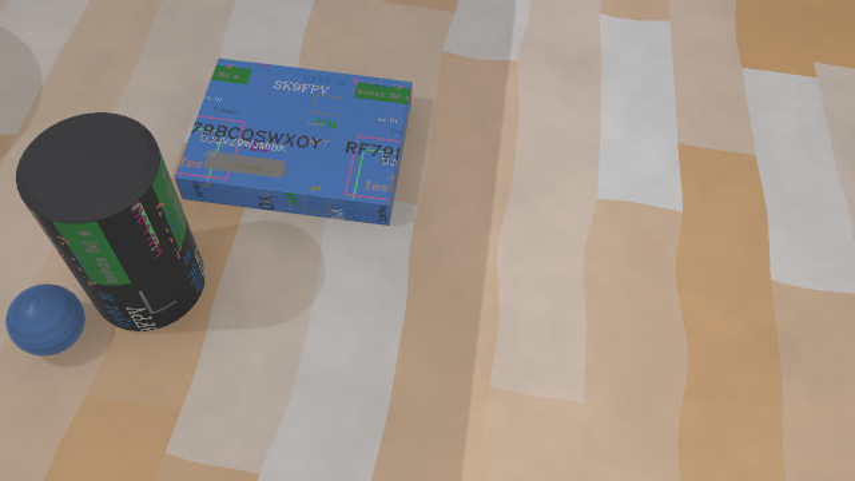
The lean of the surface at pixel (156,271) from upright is 0°.
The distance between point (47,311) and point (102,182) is 10.1 centimeters.
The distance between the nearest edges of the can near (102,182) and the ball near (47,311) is 0.5 centimeters.
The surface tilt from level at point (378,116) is 0°.
